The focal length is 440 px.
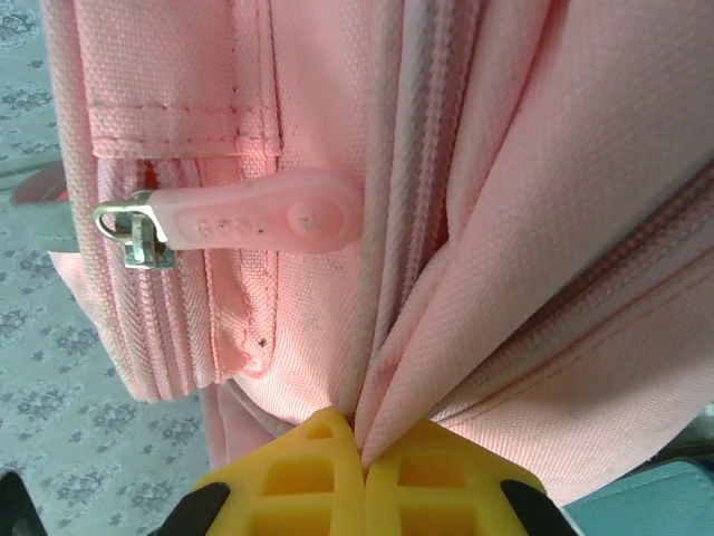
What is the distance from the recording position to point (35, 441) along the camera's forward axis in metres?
0.535

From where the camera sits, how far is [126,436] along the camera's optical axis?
0.578 metres

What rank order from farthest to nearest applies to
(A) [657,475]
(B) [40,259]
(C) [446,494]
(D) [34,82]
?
(B) [40,259] → (D) [34,82] → (A) [657,475] → (C) [446,494]

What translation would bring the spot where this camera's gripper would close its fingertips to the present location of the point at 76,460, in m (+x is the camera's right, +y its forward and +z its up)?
(-0.359, 0.454, -0.208)

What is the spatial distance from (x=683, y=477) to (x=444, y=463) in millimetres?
122

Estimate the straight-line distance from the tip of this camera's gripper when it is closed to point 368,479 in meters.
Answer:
0.029

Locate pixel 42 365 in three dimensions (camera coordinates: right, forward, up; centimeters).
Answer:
(-41.0, 56.0, -12.6)

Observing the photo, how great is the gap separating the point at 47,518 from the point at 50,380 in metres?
0.163

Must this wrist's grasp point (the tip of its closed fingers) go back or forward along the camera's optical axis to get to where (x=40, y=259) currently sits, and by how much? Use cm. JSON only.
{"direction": "forward", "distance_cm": 49.8}

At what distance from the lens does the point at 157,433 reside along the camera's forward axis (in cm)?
59.5

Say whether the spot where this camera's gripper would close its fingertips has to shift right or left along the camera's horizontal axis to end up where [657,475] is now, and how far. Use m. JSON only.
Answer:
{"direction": "right", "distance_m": 0.102}

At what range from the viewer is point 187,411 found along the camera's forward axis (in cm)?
61.9

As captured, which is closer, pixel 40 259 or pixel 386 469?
pixel 386 469

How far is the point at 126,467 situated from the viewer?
568 millimetres

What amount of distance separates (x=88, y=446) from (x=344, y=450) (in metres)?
0.628

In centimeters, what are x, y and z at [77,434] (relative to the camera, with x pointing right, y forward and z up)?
(-36.2, 55.6, -21.4)

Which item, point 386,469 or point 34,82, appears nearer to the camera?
point 386,469

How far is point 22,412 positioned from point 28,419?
0.035 ft

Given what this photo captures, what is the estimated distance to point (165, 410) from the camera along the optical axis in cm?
60.7

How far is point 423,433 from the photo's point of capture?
0.258 feet

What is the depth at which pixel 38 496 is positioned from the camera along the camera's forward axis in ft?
1.715

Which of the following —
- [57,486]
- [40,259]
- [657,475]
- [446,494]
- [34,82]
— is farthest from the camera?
[40,259]

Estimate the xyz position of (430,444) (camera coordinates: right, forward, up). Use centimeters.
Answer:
(1.2, 7.4, -3.0)

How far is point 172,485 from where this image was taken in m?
0.585

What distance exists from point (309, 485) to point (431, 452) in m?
0.021

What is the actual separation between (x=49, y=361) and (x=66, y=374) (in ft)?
0.089
